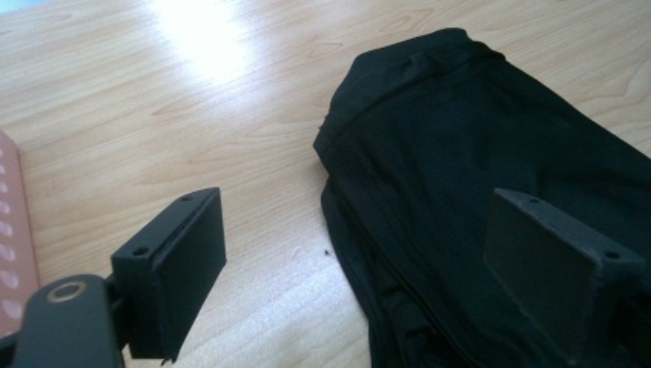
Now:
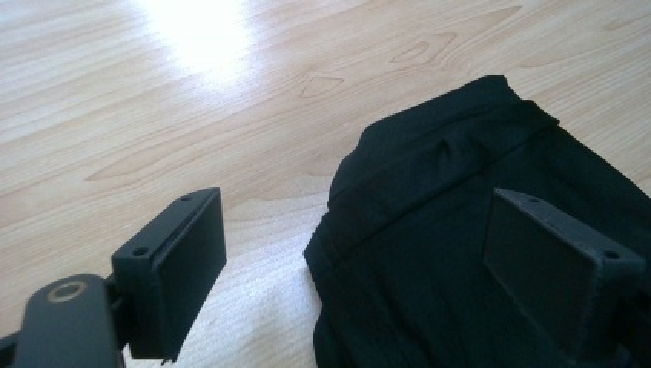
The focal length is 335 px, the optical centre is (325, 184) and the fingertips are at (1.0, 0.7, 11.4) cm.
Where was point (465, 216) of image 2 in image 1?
[424, 104]
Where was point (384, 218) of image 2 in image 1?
[366, 104]
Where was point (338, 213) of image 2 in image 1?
[335, 109]
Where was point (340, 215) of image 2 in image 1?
[336, 110]
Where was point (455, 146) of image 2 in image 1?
[415, 60]
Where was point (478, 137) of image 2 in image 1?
[433, 55]
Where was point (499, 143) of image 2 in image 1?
[449, 60]
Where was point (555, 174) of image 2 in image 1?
[493, 83]
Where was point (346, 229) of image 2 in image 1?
[340, 116]
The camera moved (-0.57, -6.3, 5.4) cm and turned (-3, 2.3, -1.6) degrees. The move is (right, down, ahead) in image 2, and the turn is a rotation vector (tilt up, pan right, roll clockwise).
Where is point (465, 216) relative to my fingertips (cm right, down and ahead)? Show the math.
Match in image 1: (424, 104)
Lens distortion: small
Without the rotation = (424, 104) rotated by (3, -2.3, 1.6) degrees = (413, 89)
Disparity in y = 89 - 216 = -127 px
Pixels from centre = 89 - 184 = -95 px
Depth = (focal length × move down - pixels from centre × move ahead) / disparity = (335 × (-6.3) - (-95) × 5.4) / (-127) = (-2110.5 - (-513)) / (-127) = -1597.5 / (-127) = 12.6 cm
Right of the camera = (x - centre x) × depth / focal length = (465 - 325) × 12.6 / 335 = 5.3 cm
Down from the camera = (y - centre y) × depth / focal length = (216 - 184) × 12.6 / 335 = 1.2 cm
Offset = (right, down, depth) - fingertips = (5.3, 1.2, 12.6) - (1.0, 0.7, 11.4) = (4.3, 0.5, 1.2) cm
Is that point where the fingertips would close? maybe
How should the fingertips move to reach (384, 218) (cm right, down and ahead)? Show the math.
Match in image 1: (366, 104)
Lens distortion: small
Without the rotation = (366, 104) rotated by (3, -2.3, 1.6) degrees = (355, 87)
Disparity in y = 87 - 218 = -131 px
Pixels from centre = 87 - 184 = -97 px
Depth = (focal length × move down - pixels from centre × move ahead) / disparity = (335 × (-6.3) - (-97) × 5.4) / (-131) = (-2110.5 - (-523.8)) / (-131) = -1586.7 / (-131) = 12.1 cm
Right of the camera = (x - centre x) × depth / focal length = (384 - 325) × 12.1 / 335 = 2.1 cm
Down from the camera = (y - centre y) × depth / focal length = (218 - 184) × 12.1 / 335 = 1.2 cm
Offset = (right, down, depth) - fingertips = (2.1, 1.2, 12.1) - (1.0, 0.7, 11.4) = (1.1, 0.5, 0.7) cm
Is that point where the fingertips would close? maybe
